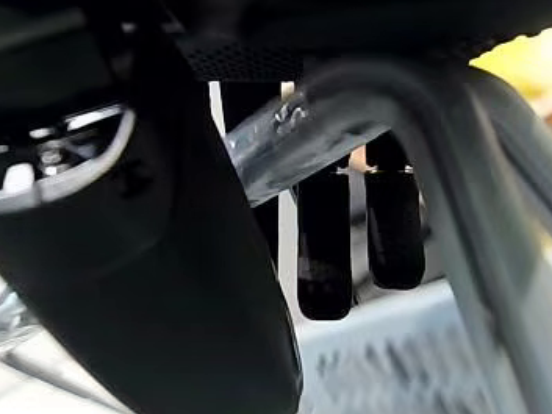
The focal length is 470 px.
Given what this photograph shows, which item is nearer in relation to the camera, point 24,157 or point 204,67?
point 24,157

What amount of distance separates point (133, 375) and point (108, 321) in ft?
0.035

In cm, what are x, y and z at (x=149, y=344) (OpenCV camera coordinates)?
(-1.7, 1.9, 6.4)

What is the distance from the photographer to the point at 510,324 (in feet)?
0.214

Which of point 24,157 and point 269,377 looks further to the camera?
point 269,377

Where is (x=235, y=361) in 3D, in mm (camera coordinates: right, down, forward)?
(-6, 24, 70)

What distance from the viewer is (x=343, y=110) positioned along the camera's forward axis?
6.9 centimetres

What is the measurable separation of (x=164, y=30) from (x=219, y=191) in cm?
2.2

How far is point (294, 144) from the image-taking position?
0.078 metres

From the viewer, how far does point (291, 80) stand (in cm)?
8.4

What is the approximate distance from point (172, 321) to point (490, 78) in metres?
0.057

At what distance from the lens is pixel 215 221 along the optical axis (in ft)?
0.205

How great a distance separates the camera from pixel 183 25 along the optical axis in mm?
62

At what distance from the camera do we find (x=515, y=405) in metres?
0.066

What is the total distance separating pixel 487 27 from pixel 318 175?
60mm

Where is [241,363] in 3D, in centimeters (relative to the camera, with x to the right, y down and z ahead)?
(-0.5, 2.4, 7.1)

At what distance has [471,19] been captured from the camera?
6.1 centimetres

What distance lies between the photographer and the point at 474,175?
59 millimetres

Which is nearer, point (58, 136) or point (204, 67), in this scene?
point (58, 136)
